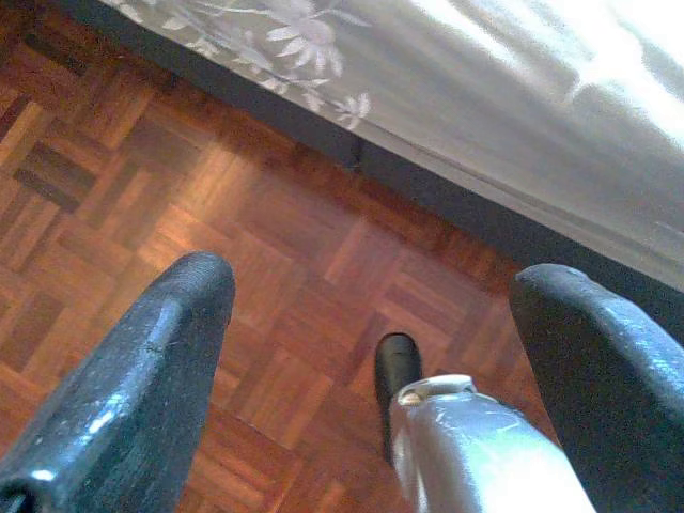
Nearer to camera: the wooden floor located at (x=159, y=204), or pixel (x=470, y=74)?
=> Pixel (x=470, y=74)
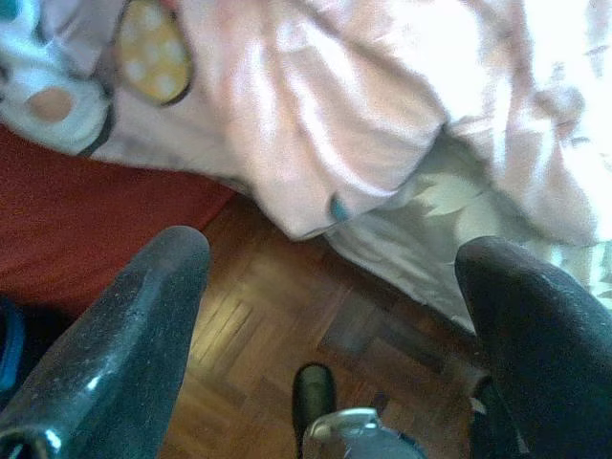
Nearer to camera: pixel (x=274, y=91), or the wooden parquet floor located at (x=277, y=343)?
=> Pixel (x=274, y=91)
